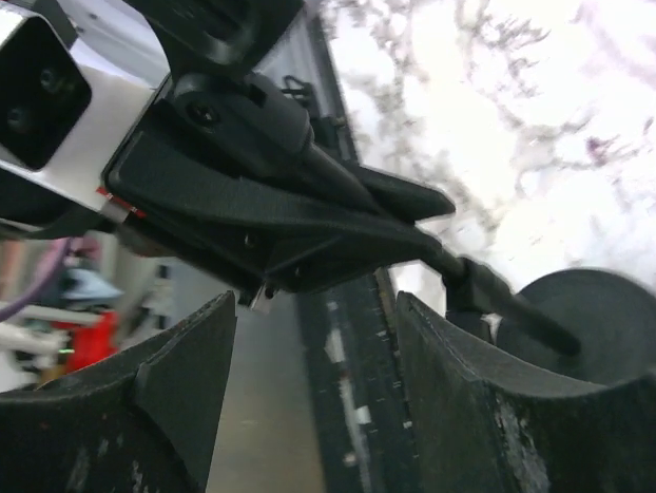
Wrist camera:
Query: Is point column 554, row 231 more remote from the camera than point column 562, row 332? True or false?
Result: True
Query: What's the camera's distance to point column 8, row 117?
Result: 0.136 m
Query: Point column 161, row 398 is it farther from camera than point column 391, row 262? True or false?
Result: False
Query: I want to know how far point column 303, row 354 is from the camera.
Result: 0.498 m
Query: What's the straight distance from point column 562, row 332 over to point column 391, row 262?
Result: 0.150 m
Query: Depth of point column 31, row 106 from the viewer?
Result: 0.141 m
